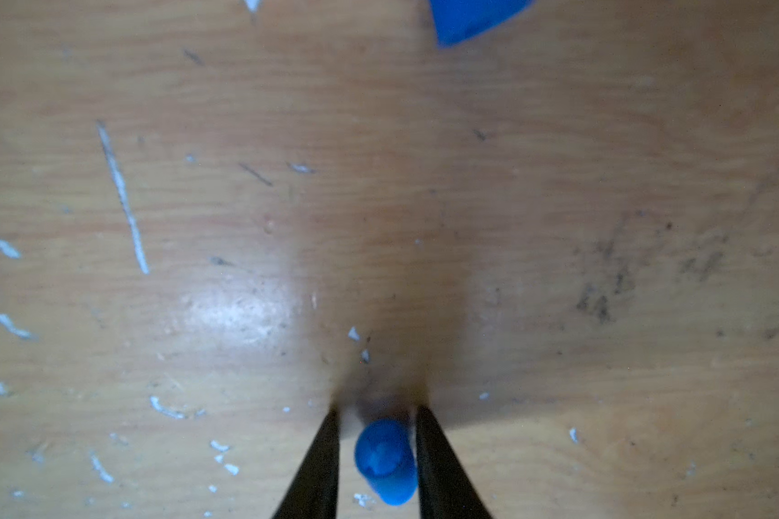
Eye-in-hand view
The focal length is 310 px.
> Hey, how wide's the blue stopper at [382, 451] in metres? Tell me briefly.
Probably around 0.015 m.
